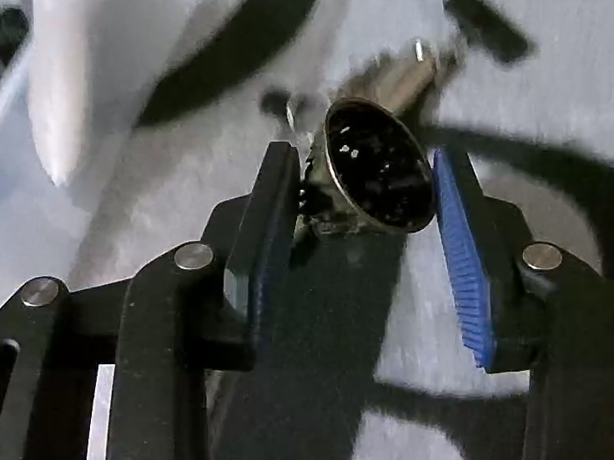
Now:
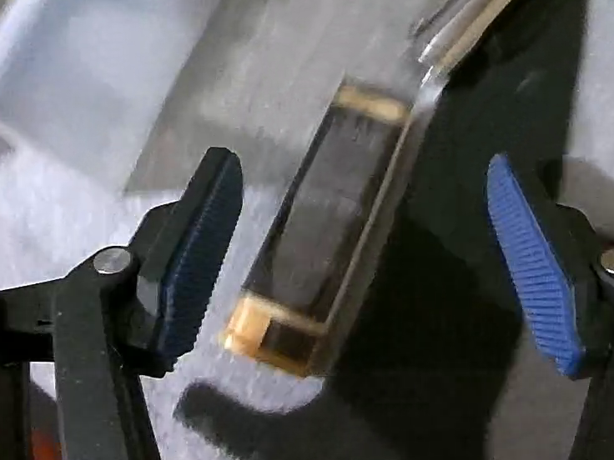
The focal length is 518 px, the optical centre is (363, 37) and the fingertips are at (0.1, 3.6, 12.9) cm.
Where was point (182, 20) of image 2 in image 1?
[69, 216]
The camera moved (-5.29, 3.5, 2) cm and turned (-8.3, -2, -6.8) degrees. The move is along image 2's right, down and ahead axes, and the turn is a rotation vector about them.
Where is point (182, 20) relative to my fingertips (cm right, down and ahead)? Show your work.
Match in image 1: (69, 216)
Lens distortion: too large to triangulate
Depth ≈ 15.3 cm
Right of the camera ≈ -5.6 cm
Down from the camera ≈ -0.5 cm
From the fingertips = (right, down, depth) - fingertips = (-5.6, -0.5, 15.3) - (0.1, 3.6, 12.9) = (-5.7, -4.1, 2.4) cm
Between the fingers? no
